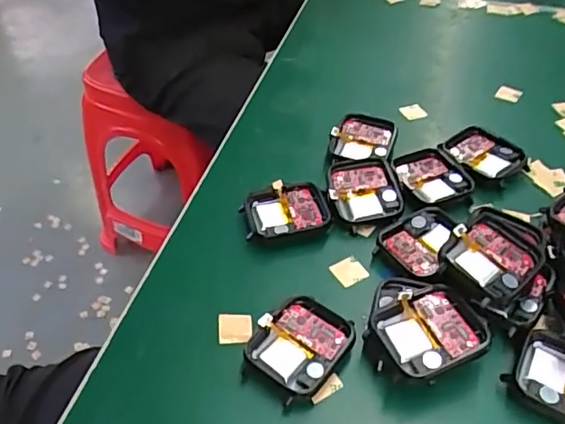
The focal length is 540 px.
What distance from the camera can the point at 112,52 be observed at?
87.1 centimetres

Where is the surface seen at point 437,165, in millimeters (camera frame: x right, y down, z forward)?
(91, -28, 318)

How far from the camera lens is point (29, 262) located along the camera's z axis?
1203mm

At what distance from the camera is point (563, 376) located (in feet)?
0.76

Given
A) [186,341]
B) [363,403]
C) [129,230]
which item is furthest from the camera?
[129,230]

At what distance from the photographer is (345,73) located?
1.378 feet

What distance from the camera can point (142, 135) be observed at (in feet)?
3.11

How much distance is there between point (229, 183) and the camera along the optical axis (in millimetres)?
318

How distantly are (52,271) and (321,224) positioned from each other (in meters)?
1.03

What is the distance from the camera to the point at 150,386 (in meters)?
0.23

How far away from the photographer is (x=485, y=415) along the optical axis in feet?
0.73

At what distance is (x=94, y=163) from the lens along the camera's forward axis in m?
1.10

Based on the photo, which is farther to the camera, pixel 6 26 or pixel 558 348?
pixel 6 26

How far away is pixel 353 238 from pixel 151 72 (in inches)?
26.24

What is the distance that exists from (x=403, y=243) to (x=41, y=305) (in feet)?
3.45

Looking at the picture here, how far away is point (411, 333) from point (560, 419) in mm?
65

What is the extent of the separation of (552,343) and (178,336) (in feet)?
0.55

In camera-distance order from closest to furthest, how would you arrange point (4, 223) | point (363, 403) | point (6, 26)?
point (363, 403) < point (4, 223) < point (6, 26)

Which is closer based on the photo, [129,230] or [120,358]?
[120,358]

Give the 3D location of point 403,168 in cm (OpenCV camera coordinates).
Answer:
(7.1, -2.6, 31.8)

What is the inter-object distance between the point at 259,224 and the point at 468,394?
130 mm

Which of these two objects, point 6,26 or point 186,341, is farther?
point 6,26

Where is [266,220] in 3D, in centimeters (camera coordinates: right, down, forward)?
(-0.9, 0.5, 29.3)
